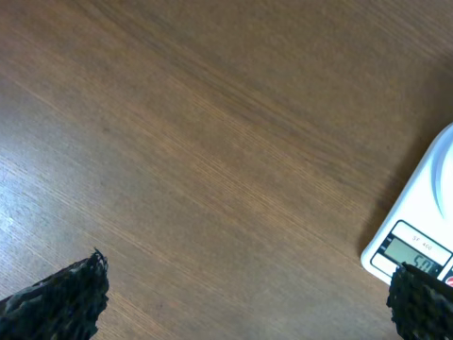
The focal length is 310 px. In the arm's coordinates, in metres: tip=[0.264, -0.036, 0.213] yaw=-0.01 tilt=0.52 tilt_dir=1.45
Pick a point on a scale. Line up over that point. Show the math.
Scale: pixel (439, 234)
Spot straight below the gripper: (239, 216)
Gap right in the picture ≈ 0.201 m
Gap up in the picture ≈ -0.016 m
Picture right, in the arm's axes = (cos(yaw), sin(yaw)) = (cos(-0.01), sin(-0.01)) = (1.000, -0.010)
Picture up, in the arm's axes = (-sin(yaw), cos(yaw)) = (0.010, 1.000)
Move = gap right × picture right + gap up × picture up = 0.201 × (1.000, -0.010) + (-0.016) × (0.010, 1.000) = (0.201, -0.018) m
Goal = tip + move = (0.264, -0.036) + (0.201, -0.018) = (0.465, -0.054) m
Length of the move = √(0.201² + (-0.018)²) = 0.202 m
Lined up already (within 0.02 m)? 0.202 ≥ 0.02, so no
